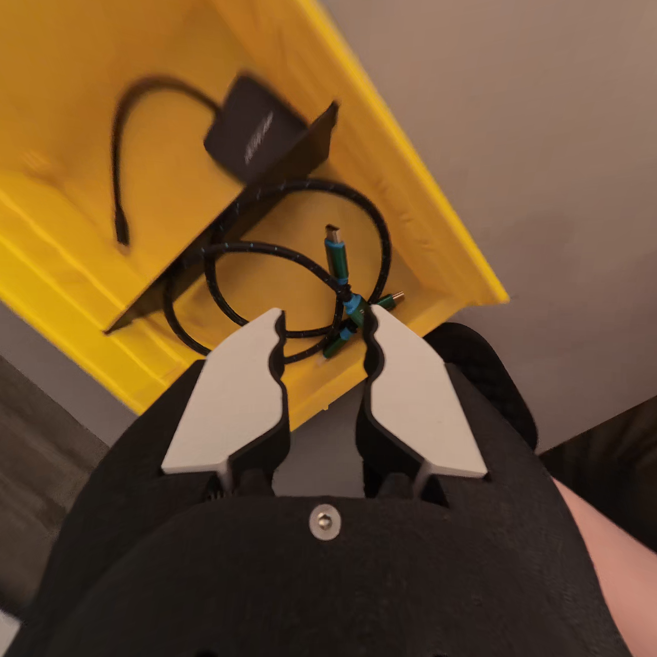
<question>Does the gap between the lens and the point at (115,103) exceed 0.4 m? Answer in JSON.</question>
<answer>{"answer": false}</answer>
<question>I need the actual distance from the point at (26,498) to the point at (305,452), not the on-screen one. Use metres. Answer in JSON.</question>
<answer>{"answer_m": 1.851}</answer>
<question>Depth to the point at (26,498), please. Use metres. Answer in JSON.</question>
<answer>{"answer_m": 1.305}</answer>
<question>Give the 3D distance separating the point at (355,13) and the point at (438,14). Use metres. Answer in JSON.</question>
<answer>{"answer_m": 0.058}</answer>
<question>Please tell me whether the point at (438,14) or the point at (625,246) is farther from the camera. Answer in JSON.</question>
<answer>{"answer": "point at (625,246)"}</answer>
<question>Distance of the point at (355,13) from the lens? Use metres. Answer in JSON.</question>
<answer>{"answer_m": 0.192}</answer>
